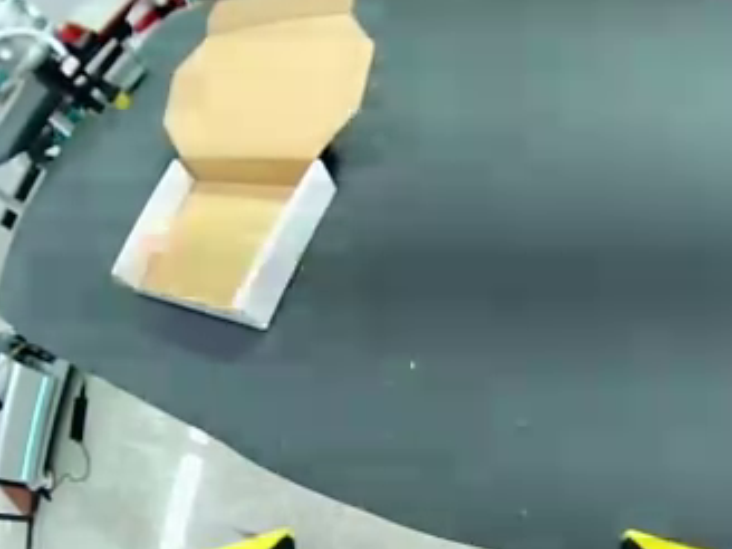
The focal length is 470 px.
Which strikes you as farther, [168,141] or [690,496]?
[168,141]

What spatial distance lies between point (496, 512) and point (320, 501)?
89.6 cm

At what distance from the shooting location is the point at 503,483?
0.853 ft

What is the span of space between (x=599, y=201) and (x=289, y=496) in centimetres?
103.5

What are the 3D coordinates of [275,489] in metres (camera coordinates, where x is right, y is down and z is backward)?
(-0.249, 0.536, -1.095)

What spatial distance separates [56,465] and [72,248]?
4.791 feet

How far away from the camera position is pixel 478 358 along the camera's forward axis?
0.302m

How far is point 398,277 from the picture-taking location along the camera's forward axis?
35.2cm

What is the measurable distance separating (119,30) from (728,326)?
179.6cm

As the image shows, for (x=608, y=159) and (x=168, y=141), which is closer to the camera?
(x=608, y=159)

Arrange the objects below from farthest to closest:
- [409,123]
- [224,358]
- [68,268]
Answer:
[68,268] → [409,123] → [224,358]

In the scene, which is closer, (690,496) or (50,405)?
(690,496)

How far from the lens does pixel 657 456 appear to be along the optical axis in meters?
0.230

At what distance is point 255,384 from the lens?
1.176 feet

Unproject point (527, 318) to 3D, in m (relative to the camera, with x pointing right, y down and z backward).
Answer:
(0.109, 0.028, -0.303)

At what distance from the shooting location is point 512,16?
1.532ft

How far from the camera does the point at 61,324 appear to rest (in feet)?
1.698

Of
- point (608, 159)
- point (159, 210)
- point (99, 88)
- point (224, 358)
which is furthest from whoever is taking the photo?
point (99, 88)

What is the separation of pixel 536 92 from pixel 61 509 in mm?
2003

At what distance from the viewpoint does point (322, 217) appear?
1.341 ft

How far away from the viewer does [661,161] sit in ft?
1.049

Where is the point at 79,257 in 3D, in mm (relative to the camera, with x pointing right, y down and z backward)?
(-398, -41, -560)

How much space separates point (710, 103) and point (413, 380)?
37.1 centimetres
